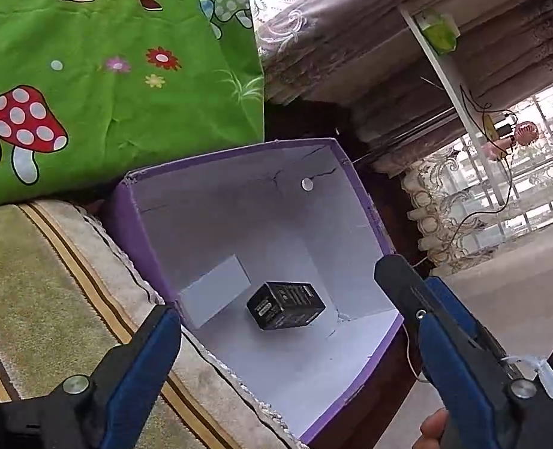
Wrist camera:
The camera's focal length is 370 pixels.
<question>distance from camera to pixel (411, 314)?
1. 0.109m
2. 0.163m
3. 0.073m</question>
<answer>2. 0.163m</answer>
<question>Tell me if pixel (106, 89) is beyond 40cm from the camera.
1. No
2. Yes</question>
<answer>1. No</answer>
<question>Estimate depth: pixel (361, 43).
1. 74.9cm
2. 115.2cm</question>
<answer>2. 115.2cm</answer>
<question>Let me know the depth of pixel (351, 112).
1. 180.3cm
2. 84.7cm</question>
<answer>1. 180.3cm</answer>
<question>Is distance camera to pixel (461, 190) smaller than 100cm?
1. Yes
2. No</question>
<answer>2. No</answer>
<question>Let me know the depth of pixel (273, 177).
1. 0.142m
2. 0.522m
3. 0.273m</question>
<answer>2. 0.522m</answer>
